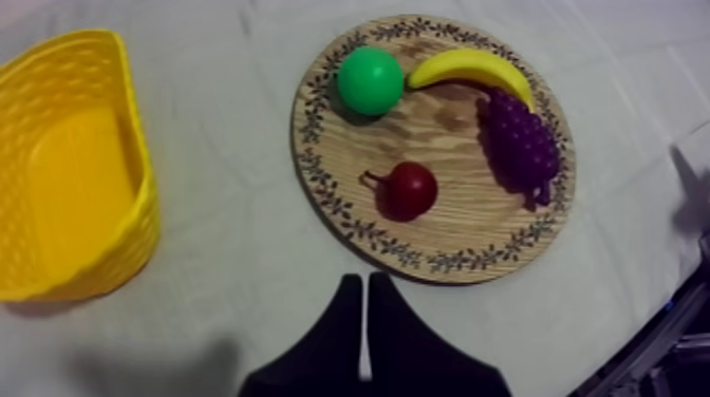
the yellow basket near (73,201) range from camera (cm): 34.6
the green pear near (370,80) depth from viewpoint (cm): 37.2
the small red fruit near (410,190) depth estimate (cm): 35.6
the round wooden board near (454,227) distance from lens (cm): 39.2
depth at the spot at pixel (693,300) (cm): 41.1
